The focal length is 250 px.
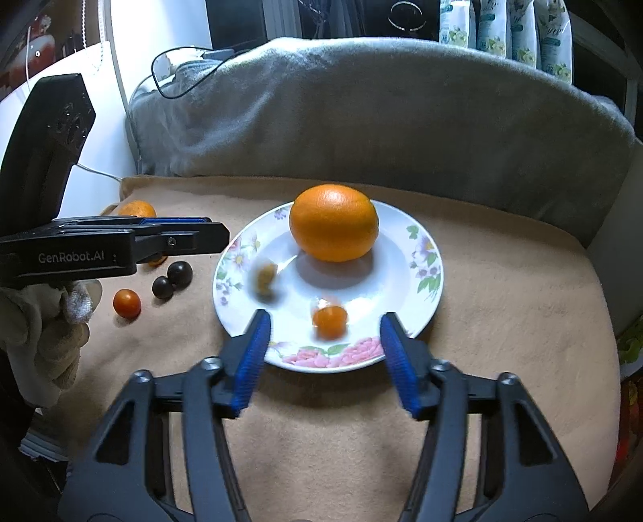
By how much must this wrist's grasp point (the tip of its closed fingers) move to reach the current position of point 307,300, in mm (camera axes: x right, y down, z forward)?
(-14, 1, 67)

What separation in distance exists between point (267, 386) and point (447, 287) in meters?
0.161

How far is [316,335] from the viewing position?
0.543ft

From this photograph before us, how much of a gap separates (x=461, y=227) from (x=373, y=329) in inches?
6.02

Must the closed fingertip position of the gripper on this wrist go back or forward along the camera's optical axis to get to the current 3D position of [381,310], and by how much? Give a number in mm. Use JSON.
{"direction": "forward", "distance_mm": 46}

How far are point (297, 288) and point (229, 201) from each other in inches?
7.43

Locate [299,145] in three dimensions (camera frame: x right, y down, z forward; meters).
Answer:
(-0.027, -0.125, 0.266)

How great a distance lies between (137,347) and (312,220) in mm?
202

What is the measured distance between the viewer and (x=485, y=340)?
0.489 ft

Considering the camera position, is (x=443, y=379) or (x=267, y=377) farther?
(x=267, y=377)

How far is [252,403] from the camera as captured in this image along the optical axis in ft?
0.455

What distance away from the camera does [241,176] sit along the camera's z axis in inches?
13.06

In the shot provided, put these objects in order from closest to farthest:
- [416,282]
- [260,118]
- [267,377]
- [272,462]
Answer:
[272,462]
[267,377]
[416,282]
[260,118]

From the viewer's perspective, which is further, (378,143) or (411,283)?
(378,143)

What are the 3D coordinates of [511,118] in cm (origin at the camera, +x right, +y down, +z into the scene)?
(18.3, -13.2, 16.1)

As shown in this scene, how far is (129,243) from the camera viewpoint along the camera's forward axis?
78mm

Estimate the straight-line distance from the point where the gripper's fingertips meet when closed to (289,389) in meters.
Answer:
0.061

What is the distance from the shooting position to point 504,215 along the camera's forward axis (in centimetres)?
22.8

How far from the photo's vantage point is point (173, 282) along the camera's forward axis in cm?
21.6

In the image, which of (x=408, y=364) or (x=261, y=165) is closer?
(x=408, y=364)

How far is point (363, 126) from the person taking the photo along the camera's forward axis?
232 millimetres

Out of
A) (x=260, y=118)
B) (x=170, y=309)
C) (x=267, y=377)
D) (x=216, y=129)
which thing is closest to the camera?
(x=267, y=377)

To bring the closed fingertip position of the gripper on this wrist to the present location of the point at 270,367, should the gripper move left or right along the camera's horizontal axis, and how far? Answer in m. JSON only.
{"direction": "left", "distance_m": 0.038}

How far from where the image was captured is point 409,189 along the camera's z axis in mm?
267

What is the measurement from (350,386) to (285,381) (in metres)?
0.043

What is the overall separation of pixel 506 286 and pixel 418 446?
155 millimetres

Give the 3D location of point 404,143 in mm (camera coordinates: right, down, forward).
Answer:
(85, -115, 232)
